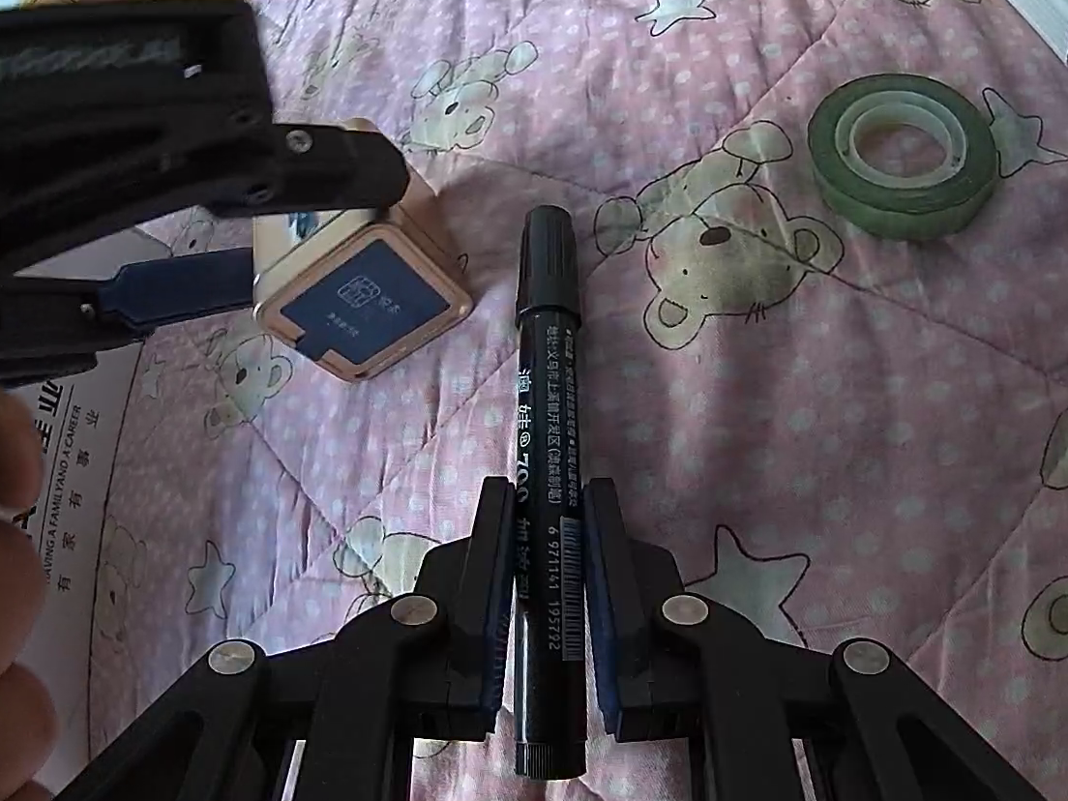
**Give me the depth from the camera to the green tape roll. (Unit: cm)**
Somewhere near 10.9 centimetres.

